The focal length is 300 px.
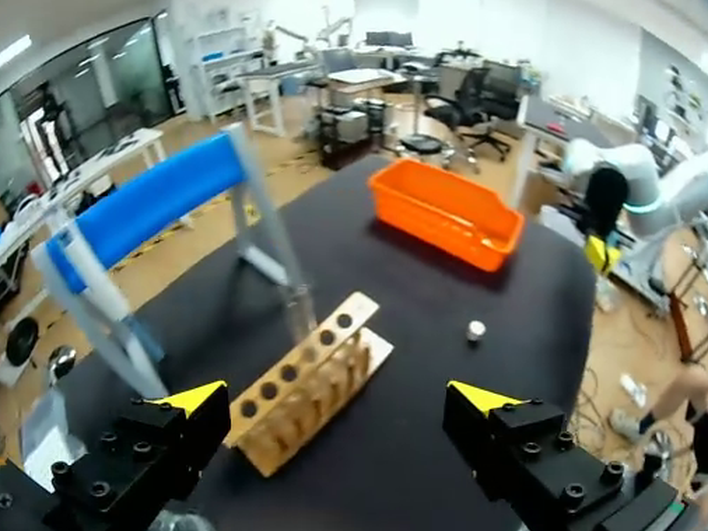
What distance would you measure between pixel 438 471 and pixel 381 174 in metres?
0.525

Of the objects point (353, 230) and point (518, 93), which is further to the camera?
point (518, 93)

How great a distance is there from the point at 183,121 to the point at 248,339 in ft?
16.793

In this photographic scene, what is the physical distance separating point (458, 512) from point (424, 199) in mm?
599

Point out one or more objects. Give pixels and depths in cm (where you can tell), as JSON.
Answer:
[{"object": "white stopper", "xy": [475, 331], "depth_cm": 40.3}, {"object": "blue-topped pipette stand", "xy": [150, 210], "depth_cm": 26.9}, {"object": "clear test tube", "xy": [294, 300]}, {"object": "wooden rack", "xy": [309, 380], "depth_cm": 31.3}, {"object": "orange bin", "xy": [447, 212]}]

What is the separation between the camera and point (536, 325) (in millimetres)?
433

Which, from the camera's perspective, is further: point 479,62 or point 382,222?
point 479,62

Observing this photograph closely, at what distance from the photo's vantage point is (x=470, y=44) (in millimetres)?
3649

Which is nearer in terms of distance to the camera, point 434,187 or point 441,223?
point 441,223

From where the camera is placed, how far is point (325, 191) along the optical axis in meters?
0.697

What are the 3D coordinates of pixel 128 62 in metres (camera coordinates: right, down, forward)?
(-3.805, -3.624, 3.085)

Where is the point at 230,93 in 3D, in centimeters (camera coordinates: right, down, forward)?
(-180.2, -261.5, 364.0)

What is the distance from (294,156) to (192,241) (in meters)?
1.281

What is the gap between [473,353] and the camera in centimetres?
40.3

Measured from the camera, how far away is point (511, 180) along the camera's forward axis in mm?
2328

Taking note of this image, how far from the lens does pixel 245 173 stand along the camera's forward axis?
13.70 inches

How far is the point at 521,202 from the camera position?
202.6 cm

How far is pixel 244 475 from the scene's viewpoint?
0.278 meters
